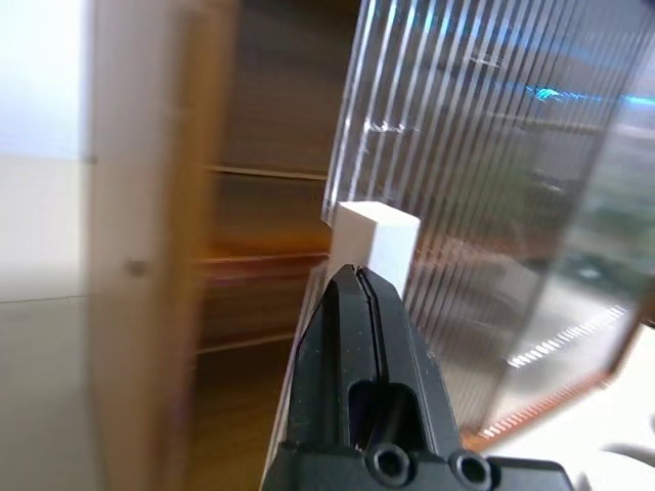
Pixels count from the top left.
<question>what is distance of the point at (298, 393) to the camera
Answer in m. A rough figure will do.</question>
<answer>about 0.07 m</answer>
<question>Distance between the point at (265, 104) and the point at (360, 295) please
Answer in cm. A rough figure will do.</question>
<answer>about 7 cm</answer>
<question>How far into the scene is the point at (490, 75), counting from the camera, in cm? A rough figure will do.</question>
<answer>about 14 cm</answer>
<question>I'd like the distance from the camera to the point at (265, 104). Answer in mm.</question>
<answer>about 129 mm</answer>
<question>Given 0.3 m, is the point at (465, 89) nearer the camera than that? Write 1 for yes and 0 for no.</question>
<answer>1</answer>
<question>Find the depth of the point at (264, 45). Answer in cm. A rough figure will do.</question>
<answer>about 12 cm</answer>
